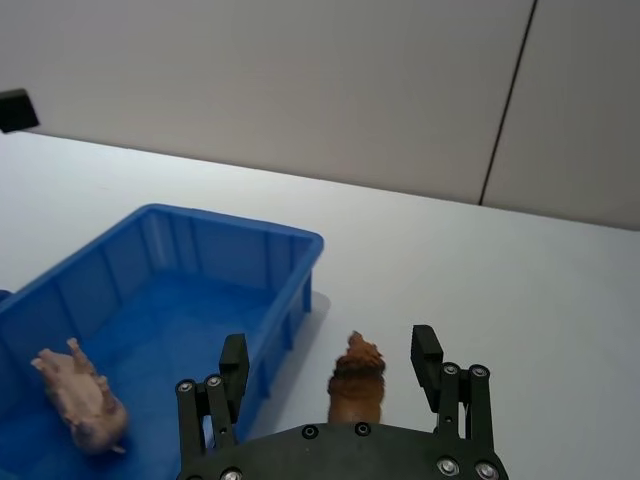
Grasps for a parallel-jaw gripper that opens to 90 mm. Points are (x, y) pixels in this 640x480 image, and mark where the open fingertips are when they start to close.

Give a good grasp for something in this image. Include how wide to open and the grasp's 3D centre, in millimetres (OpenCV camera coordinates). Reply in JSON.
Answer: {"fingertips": [[38, 424], [114, 369]], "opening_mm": 49, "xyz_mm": [-155, 100, 252]}

